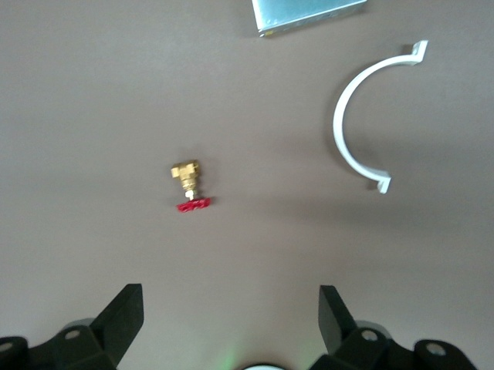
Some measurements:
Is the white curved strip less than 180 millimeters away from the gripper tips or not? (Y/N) N
